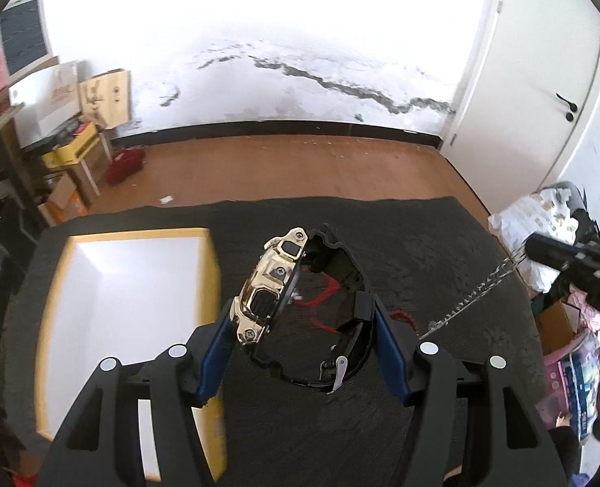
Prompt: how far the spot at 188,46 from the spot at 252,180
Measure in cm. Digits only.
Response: 89

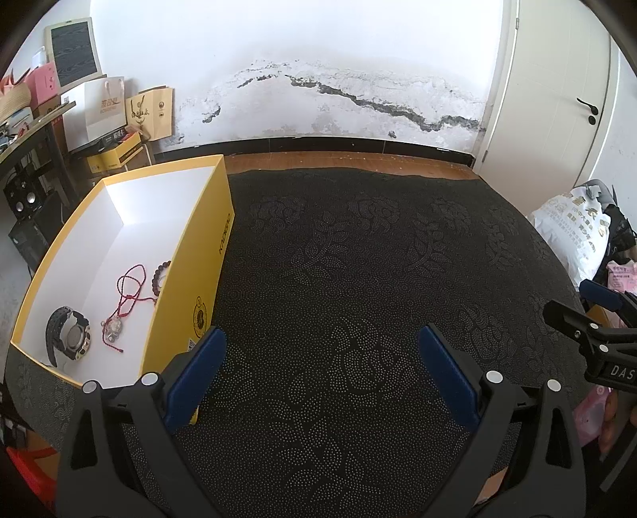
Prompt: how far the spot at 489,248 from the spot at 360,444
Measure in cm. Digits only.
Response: 37

